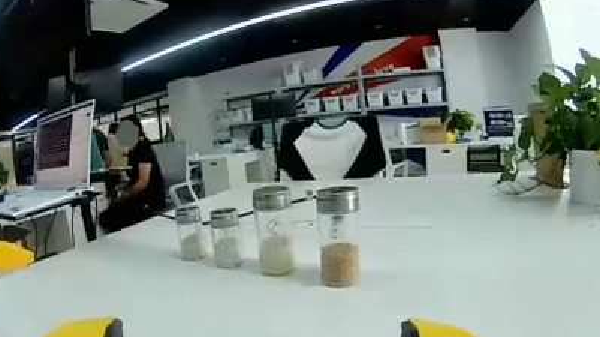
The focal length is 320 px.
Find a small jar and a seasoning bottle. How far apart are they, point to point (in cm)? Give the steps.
Small jar: pixel (335, 201), depth ≈ 36.7 cm
Seasoning bottle: pixel (226, 235), depth ≈ 47.8 cm
Gap across the image ≈ 15.4 cm
Depth gap = 47.8 - 36.7 = 11.1 cm
Straight-line distance = √(gap across the image² + depth gap²) = √(15.4² + 11.1²) = 19.0 cm
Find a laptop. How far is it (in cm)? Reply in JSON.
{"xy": [63, 137], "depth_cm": 80.2}
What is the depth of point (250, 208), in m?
0.890
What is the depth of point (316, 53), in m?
5.173
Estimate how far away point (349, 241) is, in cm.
37.4
